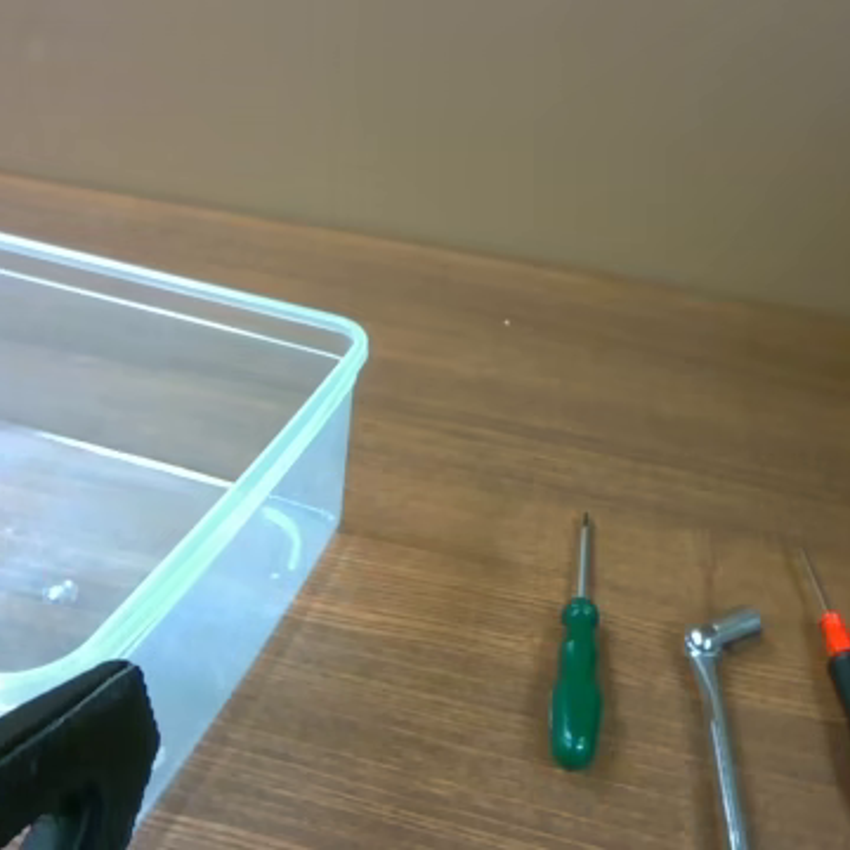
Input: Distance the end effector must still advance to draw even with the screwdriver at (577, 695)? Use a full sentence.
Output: The fingertips would draw even with the screwdriver at (577, 695) after a forward move of 14.0 centimeters.
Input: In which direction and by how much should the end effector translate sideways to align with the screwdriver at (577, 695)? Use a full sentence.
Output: Centering the tool tip on the screwdriver at (577, 695) calls for a sideways translation of 1.7 centimeters to the right.
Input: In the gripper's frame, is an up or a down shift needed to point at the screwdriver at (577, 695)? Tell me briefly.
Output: Go down.
